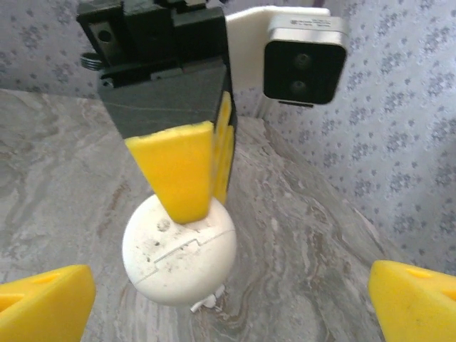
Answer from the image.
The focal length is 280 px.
[INFO] the white egg-shaped charging case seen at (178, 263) forward separation from the fingertips along the gripper's axis: 0.013 m.
[INFO] hand lateral shift for the white egg-shaped charging case: Left: 0.021 m.
